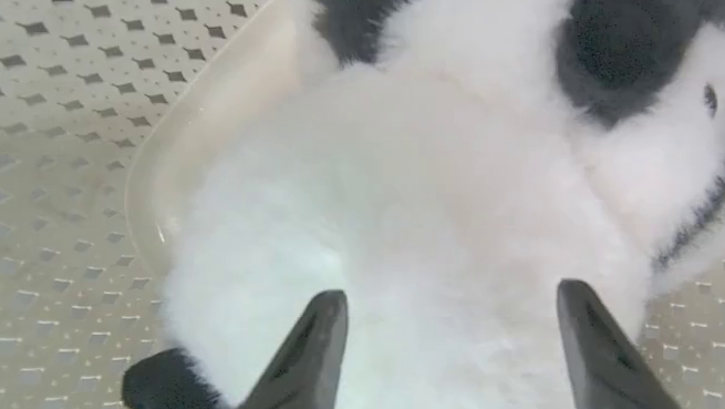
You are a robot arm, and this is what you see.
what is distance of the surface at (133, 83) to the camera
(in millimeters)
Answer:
~232 millimeters.
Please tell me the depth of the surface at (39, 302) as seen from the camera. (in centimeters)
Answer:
~20.1 centimeters.
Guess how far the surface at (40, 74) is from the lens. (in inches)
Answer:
~7.8 inches.
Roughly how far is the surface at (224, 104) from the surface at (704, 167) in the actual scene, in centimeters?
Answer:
~20.1 centimeters.
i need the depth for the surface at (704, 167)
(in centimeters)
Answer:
~14.3 centimeters.
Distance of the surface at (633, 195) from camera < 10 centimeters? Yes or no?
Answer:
No.
